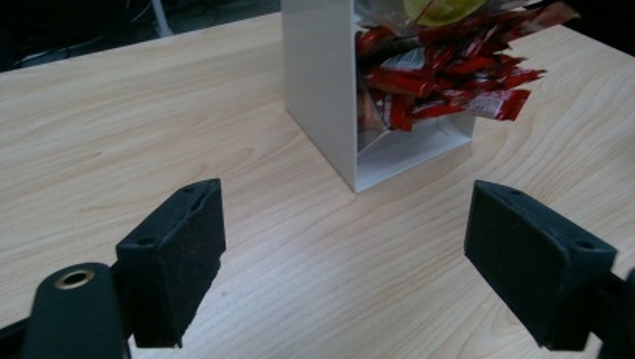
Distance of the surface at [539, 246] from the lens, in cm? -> The depth is 7.1 cm.
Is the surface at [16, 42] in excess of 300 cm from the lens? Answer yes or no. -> No
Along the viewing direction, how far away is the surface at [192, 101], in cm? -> It's about 34.4 cm away.
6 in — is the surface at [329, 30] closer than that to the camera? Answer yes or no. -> No
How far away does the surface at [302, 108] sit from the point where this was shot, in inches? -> Approximately 12.0 in.
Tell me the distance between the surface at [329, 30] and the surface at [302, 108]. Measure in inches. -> I get 3.6 in.
